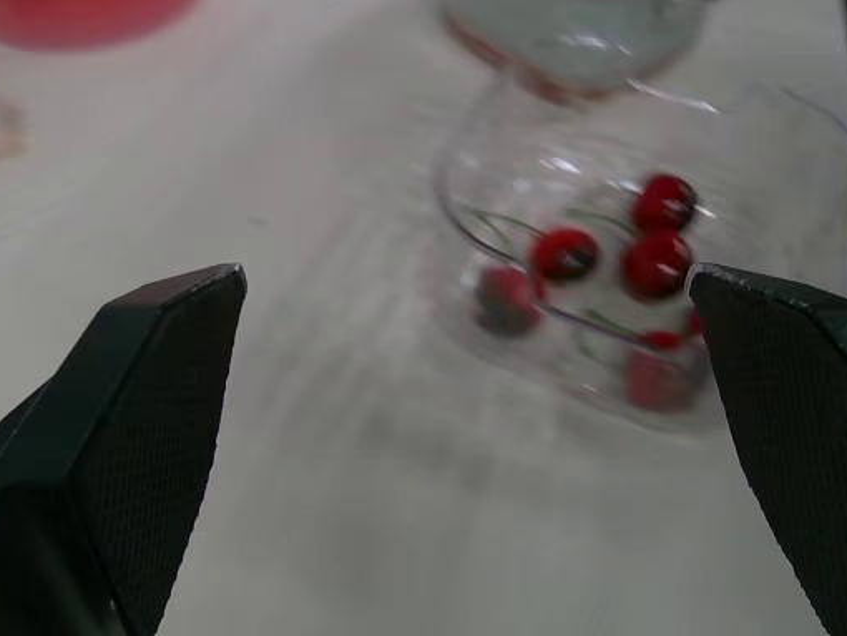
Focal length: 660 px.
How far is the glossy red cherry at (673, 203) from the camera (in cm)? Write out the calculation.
Real span ~ 2.9 cm
Edge pixels: (635, 203), (696, 203)
Apparent span = 696 - 635 = 61 px
Distance from the camera = focal length * real span / apparent span = 660 * 2.9 / 61 = 31.4 cm
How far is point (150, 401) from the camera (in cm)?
6.7
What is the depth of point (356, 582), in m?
0.215
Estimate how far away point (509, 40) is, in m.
0.390
